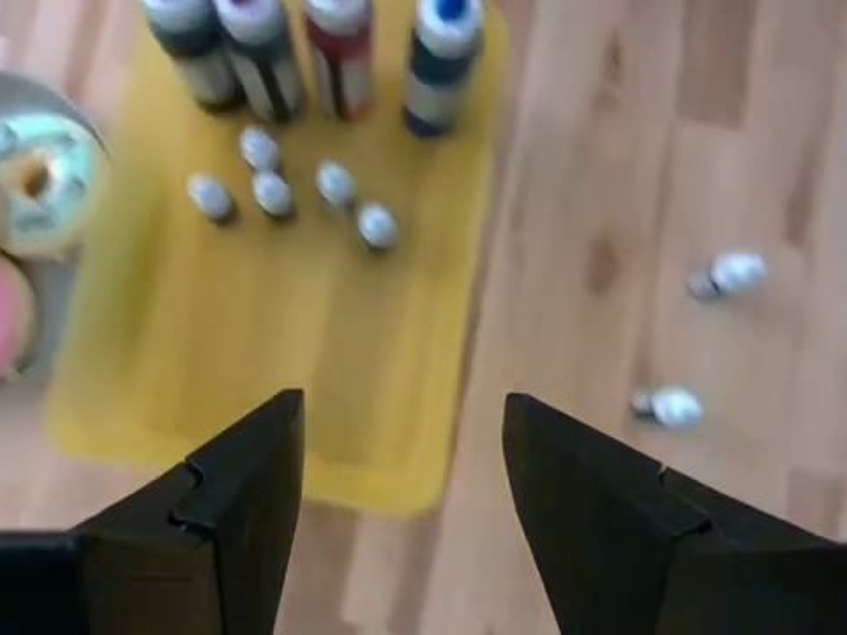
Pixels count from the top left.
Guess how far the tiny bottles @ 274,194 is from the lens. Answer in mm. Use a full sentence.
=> In this image, the depth of the tiny bottles @ 274,194 is roughly 300mm.
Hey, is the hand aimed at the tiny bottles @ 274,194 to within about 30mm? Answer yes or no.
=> No.
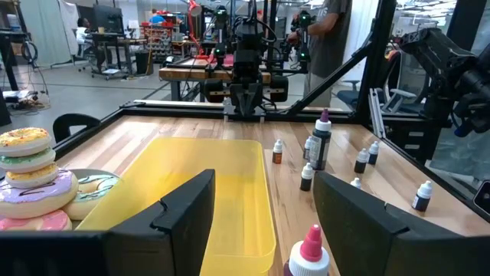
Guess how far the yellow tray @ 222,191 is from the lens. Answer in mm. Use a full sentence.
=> In this image, the depth of the yellow tray @ 222,191 is roughly 395mm.
